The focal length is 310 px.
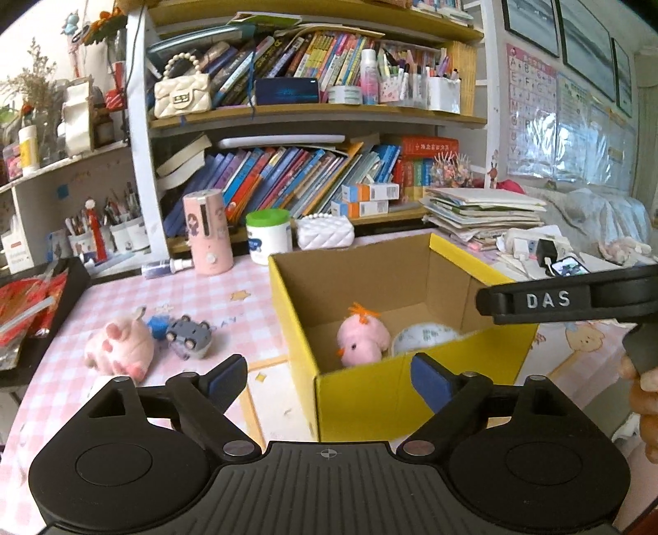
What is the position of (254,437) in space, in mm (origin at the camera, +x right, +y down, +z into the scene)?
(-76, 153, 275)

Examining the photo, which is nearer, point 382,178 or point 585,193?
point 382,178

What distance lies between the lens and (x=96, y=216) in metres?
0.526

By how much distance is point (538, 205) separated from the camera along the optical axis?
662 millimetres

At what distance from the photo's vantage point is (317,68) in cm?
63.4

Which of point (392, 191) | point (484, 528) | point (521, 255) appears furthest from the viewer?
point (392, 191)

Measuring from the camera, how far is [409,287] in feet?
1.523

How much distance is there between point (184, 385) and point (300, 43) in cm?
79.6

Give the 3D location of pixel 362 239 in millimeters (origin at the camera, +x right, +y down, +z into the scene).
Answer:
(78, -110, 752)

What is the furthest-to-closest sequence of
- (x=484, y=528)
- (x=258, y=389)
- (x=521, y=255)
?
(x=521, y=255) > (x=258, y=389) > (x=484, y=528)

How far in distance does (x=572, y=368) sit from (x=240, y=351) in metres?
0.467

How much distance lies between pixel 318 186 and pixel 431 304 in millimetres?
461

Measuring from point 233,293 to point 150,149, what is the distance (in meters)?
0.362

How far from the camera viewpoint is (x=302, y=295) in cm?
41.1

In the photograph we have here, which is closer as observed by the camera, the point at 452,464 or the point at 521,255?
the point at 452,464

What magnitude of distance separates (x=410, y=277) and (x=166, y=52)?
0.696 metres

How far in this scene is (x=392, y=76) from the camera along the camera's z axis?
63.9cm

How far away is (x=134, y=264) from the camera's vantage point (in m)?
0.681

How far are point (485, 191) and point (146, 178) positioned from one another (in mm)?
855

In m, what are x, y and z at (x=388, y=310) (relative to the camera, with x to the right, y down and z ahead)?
(0.090, 0.040, 0.471)

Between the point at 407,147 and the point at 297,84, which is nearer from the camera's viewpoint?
the point at 297,84

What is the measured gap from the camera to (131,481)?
0.139ft

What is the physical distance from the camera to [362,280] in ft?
1.408
